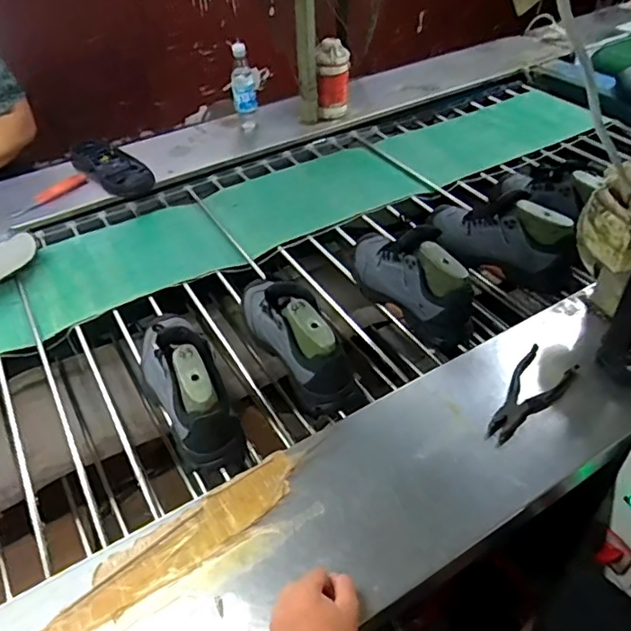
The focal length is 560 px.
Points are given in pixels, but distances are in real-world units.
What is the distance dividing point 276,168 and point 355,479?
38.83 inches

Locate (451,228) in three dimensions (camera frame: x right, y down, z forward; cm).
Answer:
(28.0, -17.8, 115.4)

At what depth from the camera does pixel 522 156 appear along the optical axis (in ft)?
5.138

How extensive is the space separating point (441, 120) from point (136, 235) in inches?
40.52

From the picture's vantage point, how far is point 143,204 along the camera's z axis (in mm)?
1397

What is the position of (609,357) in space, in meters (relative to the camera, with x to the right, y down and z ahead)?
(0.448, 0.064, 0.855)

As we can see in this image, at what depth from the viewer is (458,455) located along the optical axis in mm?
768

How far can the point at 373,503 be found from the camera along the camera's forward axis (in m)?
0.716

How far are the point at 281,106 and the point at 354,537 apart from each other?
129.8cm

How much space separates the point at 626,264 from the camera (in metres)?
0.820

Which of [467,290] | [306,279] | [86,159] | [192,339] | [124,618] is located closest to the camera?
[124,618]

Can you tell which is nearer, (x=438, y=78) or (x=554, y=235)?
(x=554, y=235)

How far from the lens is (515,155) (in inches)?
62.92

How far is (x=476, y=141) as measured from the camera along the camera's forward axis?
165.3 centimetres

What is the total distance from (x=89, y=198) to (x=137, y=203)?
113mm

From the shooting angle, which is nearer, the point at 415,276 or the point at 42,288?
the point at 415,276

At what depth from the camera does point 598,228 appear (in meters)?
0.843

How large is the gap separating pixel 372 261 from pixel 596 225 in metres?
0.389

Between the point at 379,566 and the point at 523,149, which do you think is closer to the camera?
the point at 379,566

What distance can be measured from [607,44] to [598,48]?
4.2cm

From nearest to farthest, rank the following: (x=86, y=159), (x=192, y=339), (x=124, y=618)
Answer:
1. (x=124, y=618)
2. (x=192, y=339)
3. (x=86, y=159)

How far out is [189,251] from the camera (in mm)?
1221

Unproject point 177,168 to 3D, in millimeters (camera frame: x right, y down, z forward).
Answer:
(-366, -390, 1492)
